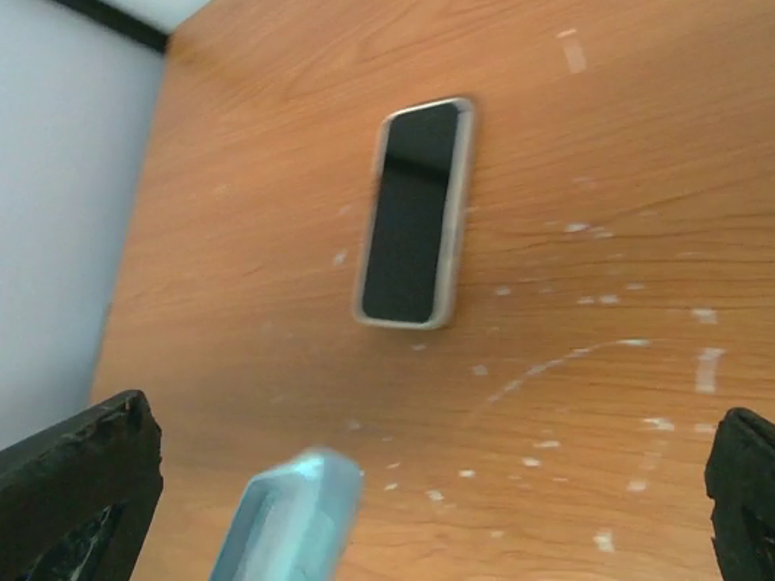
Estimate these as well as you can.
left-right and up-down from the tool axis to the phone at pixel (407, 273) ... Left by 0.018 m / down by 0.122 m.
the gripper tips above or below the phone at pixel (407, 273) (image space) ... Below.
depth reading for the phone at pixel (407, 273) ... 0.365 m.
